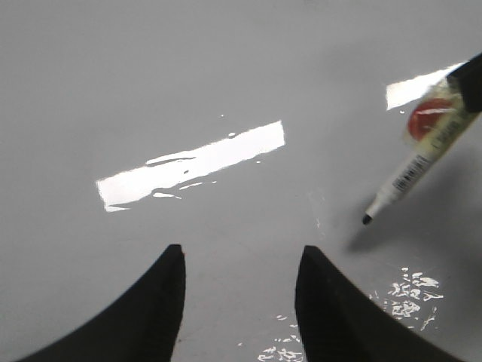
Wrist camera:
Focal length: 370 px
**Question:** What is the lateral distance, with direction, from the gripper tips to the pen seen at column 450, row 105? (Unit: mm)
**Answer:** 121 mm right, approximately.

**Question:** If the end effector travels 49 mm straight along where it's pointed, does it stop short of the pen seen at column 450, row 105? Reply YES or NO.
**Answer:** YES

**Question:** In the camera on the hand, the pen seen at column 450, row 105 is how much up or down from the gripper center line? (Unit: mm)
**Answer:** 29 mm up.

